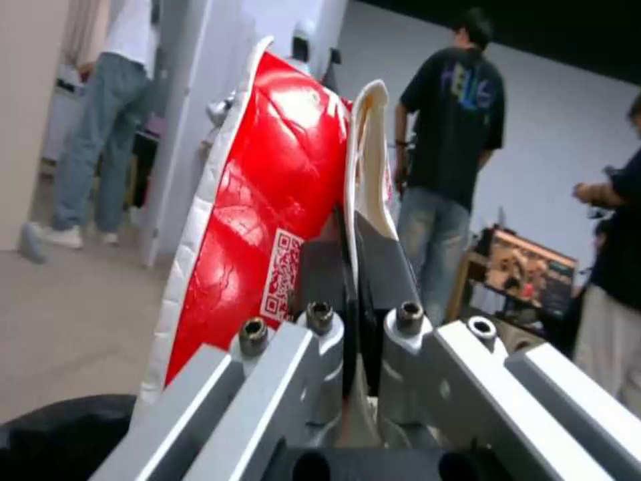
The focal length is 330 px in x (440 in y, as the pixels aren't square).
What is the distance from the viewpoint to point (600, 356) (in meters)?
1.449

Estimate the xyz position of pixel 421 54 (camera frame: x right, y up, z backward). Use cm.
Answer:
(122.4, 173.8, -398.3)

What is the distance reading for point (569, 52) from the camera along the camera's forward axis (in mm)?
3568

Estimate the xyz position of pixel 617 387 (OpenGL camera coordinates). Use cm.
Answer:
(132.2, -48.9, -144.2)

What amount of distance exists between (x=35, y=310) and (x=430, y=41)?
13.781 feet

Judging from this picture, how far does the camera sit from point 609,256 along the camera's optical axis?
144.3 cm

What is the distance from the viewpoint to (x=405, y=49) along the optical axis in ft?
13.164

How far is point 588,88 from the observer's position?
11.922 feet

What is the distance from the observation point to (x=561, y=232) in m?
3.662

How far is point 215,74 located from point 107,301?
1438mm

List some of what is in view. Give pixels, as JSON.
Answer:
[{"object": "wrapper", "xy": [267, 200]}]

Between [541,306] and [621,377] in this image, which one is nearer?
[621,377]

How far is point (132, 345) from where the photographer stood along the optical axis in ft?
3.622

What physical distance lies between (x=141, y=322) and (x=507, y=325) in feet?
6.468

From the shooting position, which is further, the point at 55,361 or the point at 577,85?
the point at 577,85

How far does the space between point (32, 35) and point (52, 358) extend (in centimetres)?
100.9

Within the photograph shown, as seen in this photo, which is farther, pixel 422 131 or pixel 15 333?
pixel 422 131

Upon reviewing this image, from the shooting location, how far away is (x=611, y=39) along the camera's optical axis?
348.0 centimetres
